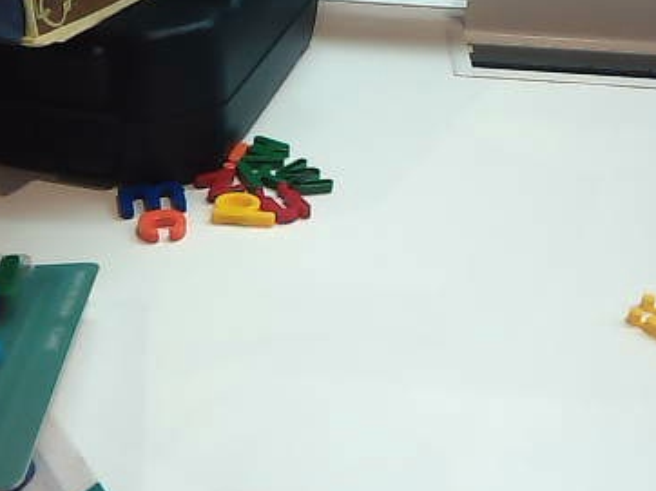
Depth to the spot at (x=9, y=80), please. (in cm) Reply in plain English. I'd estimate 41.0 cm.
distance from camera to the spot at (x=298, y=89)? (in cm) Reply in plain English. Its depth is about 55.4 cm.
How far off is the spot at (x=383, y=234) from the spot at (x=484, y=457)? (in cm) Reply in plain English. About 14.3 cm, straight-line.
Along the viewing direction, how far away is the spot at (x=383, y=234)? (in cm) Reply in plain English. About 41.0 cm.
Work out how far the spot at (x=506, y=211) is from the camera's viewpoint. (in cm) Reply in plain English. The camera is 43.4 cm from the spot at (x=506, y=211).
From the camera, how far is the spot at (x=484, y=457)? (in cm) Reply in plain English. That's 29.5 cm.
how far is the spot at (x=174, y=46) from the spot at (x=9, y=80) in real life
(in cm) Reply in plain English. Best guess: 8.8 cm.
